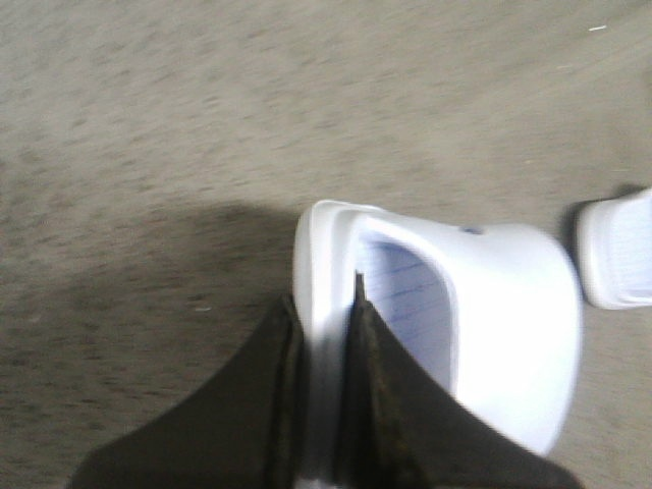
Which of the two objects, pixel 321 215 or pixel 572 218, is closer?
pixel 321 215

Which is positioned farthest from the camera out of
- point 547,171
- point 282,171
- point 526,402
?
point 547,171

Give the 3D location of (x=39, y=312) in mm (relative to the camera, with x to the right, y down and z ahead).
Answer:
(-103, 32, 180)

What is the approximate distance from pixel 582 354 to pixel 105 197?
1.088ft

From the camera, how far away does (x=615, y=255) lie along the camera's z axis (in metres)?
0.376

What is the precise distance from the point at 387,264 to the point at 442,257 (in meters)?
0.019

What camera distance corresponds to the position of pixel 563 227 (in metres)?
0.394

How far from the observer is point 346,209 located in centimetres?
15.1

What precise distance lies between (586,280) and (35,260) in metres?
0.338

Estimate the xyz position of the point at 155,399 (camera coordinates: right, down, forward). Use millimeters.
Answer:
(-66, 68, 193)

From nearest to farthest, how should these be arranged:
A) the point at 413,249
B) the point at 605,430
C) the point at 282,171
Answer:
the point at 413,249 → the point at 282,171 → the point at 605,430

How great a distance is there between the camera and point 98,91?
8.38 inches

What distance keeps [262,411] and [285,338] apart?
30 millimetres

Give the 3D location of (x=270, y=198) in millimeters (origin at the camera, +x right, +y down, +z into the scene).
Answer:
(-28, -12, 248)

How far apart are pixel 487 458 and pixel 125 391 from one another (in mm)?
162

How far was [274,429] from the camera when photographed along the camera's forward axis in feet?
0.224

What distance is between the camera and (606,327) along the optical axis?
0.389 metres

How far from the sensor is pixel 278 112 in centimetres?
26.4

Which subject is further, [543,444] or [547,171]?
[547,171]

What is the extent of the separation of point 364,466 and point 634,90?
0.599 metres

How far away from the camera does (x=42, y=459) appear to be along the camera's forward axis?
169mm

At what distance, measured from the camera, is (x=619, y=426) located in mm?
364

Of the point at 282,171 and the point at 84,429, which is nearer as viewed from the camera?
the point at 84,429
